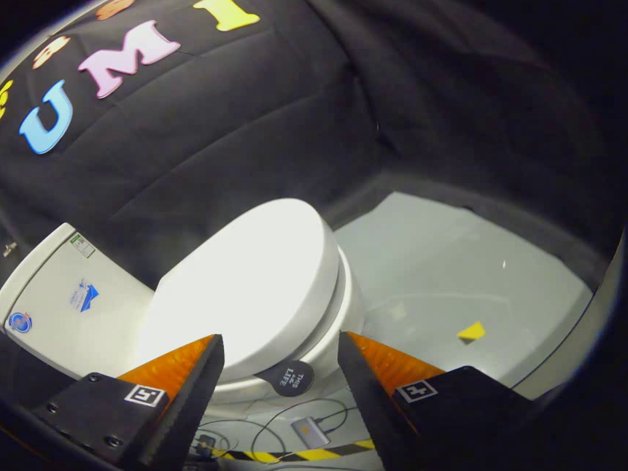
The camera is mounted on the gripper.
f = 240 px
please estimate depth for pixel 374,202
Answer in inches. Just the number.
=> 42.3
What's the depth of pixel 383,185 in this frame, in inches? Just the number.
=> 42.4
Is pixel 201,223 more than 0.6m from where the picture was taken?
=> Yes.
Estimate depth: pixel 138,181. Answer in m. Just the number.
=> 0.668
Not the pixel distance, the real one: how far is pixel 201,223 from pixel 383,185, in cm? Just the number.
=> 82.6
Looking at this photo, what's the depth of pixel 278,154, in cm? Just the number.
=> 83.4
